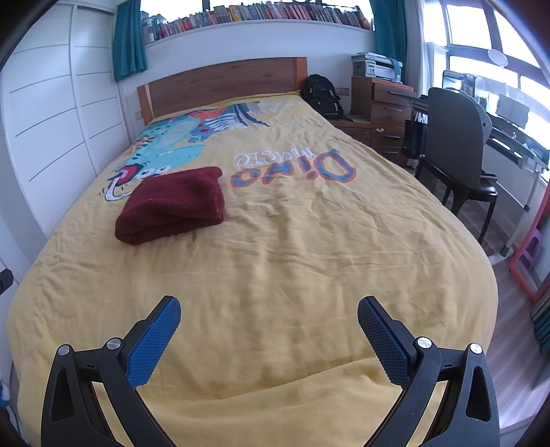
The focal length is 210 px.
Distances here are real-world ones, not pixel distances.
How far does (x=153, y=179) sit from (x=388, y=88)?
1847 millimetres

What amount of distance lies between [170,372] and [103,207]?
62.4 cm

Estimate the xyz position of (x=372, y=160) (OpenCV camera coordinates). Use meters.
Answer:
(0.346, -0.258, 0.637)

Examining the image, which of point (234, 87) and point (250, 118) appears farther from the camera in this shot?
point (234, 87)

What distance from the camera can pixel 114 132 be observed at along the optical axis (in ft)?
4.580

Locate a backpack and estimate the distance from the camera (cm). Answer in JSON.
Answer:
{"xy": [321, 94], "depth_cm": 146.3}

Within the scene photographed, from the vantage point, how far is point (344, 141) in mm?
817

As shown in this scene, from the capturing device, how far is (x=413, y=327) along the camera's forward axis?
0.748ft

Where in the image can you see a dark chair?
[453, 147]

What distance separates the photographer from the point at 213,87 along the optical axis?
1.475 metres

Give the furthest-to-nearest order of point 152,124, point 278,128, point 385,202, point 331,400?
point 152,124 → point 278,128 → point 385,202 → point 331,400

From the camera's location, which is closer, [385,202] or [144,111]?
[385,202]

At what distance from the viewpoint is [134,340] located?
0.065 meters

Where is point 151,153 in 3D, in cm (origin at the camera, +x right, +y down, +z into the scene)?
(-62.2, -43.0, 92.2)

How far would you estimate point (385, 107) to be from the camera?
1.392 metres

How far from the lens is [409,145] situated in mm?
1390

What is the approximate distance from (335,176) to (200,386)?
0.547 metres

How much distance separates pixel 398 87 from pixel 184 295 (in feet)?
6.685

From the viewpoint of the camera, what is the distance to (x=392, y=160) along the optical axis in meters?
1.715
